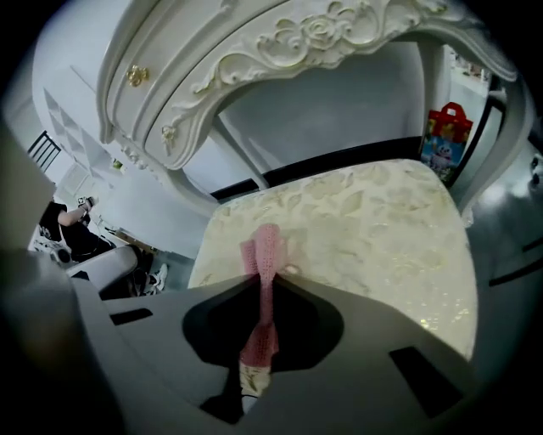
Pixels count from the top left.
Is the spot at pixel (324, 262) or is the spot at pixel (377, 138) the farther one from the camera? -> spot at pixel (377, 138)
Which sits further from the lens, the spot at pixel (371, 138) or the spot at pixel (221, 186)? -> spot at pixel (221, 186)
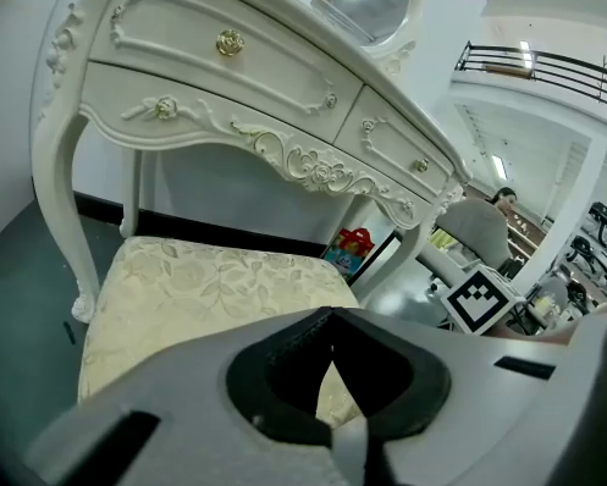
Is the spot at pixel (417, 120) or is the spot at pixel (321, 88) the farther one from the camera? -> spot at pixel (417, 120)
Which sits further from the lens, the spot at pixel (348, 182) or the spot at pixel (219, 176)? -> spot at pixel (219, 176)
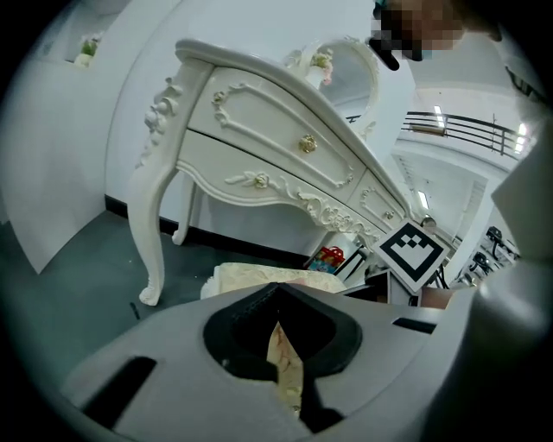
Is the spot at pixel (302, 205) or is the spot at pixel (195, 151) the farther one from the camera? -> spot at pixel (302, 205)
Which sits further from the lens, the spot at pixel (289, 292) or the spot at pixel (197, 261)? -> spot at pixel (197, 261)
